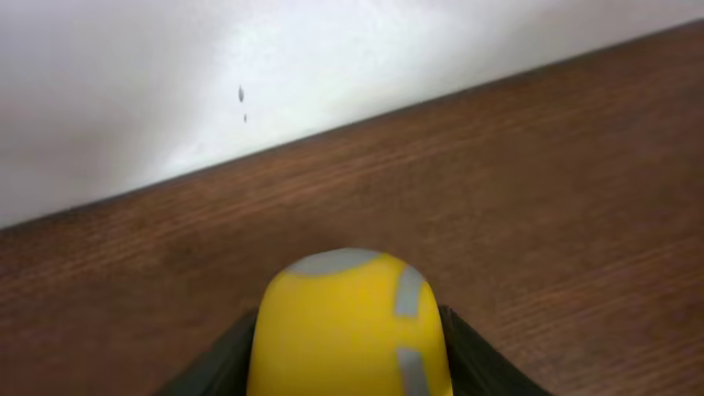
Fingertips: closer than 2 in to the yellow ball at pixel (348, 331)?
Yep
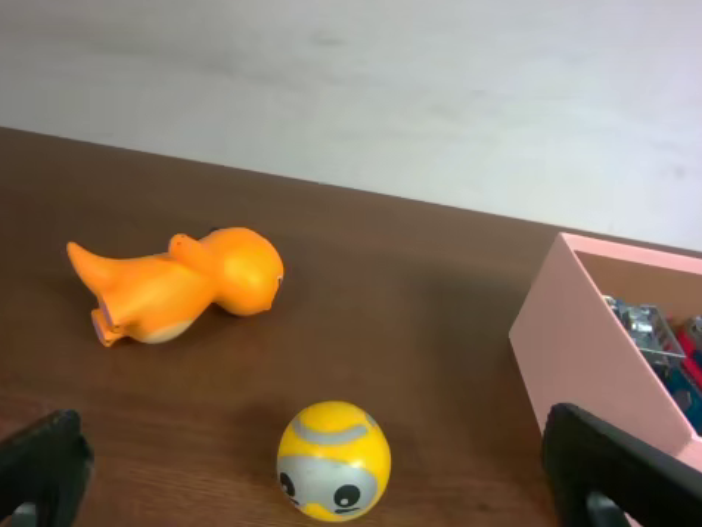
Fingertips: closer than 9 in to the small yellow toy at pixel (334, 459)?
Yep
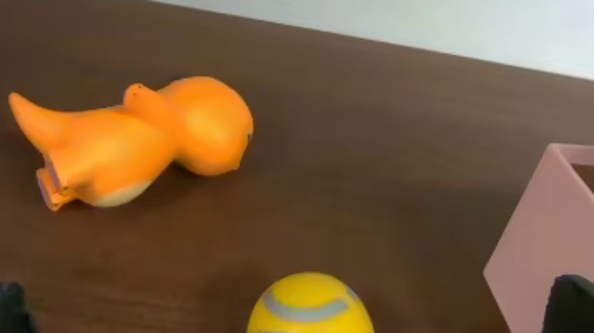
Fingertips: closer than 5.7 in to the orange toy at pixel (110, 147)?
Nope
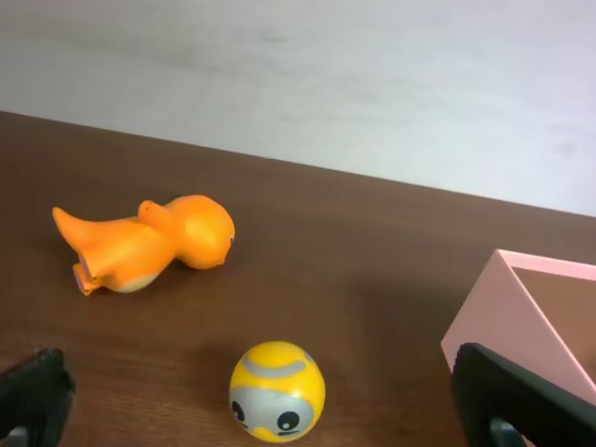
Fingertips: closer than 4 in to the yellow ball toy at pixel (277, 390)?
Nope
